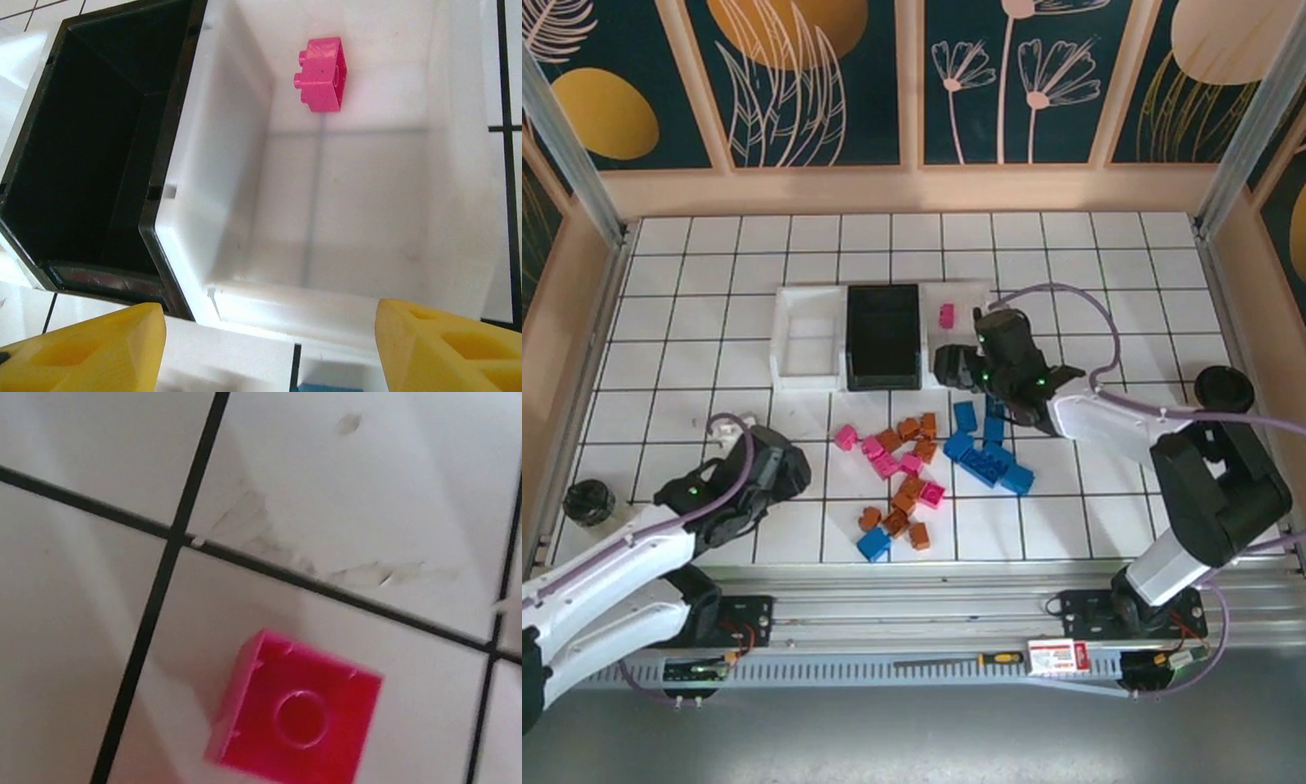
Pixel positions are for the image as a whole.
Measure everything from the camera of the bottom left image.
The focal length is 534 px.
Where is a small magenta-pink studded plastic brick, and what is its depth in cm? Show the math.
Position in the image: (298, 718)
Endpoints: (226, 692), (365, 739)
Apparent span = sqrt((365 - 226)**2 + (739 - 692)**2) = 147 px
Physical span ~ 3.5 cm
Distance from the camera = focal length * physical span / apparent span = 534 * 3.5 / 147 = 12.7 cm
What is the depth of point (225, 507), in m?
0.144
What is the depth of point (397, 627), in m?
0.154
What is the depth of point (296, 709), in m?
0.127
